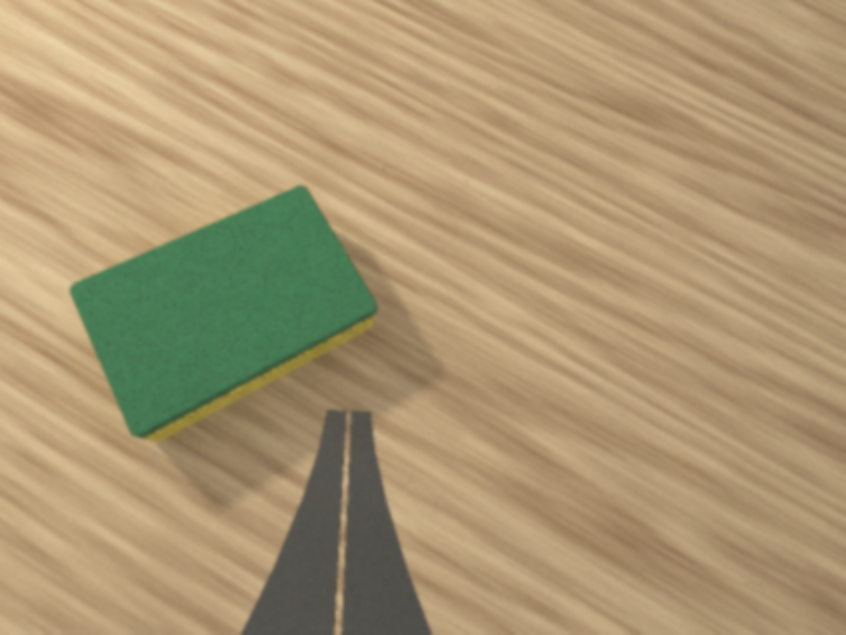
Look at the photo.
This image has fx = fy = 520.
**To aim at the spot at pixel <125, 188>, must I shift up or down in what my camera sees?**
up

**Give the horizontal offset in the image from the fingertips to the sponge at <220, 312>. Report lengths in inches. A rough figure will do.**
2 inches left

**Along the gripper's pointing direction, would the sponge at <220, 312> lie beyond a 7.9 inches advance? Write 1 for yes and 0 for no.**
0

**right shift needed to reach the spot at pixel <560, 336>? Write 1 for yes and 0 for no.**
1

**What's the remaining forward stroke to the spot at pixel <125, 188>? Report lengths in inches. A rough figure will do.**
6 inches

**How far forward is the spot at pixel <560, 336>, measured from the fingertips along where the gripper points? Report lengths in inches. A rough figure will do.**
5 inches

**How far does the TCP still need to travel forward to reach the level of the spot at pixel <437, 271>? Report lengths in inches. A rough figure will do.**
5 inches

